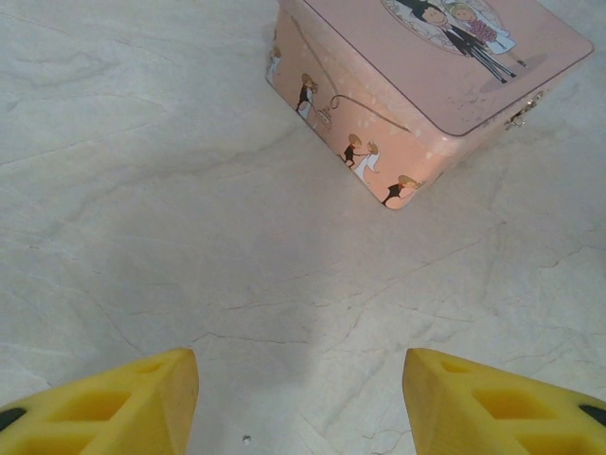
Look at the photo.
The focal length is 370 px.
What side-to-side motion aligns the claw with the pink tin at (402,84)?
right: 0.067 meters
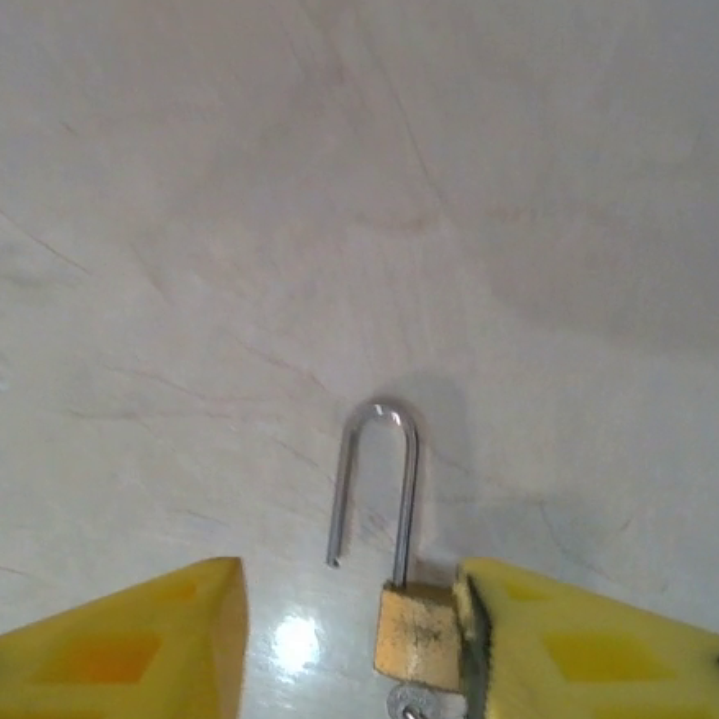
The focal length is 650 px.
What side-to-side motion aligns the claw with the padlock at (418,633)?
right: 0.021 meters
